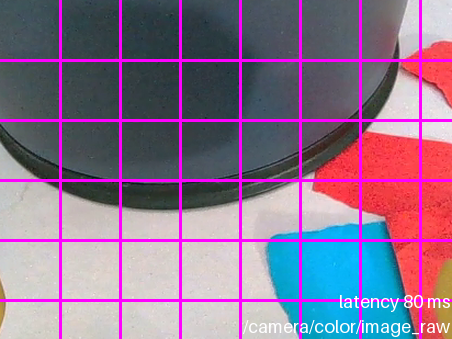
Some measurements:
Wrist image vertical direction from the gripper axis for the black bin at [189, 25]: up
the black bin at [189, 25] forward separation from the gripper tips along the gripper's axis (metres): 0.05
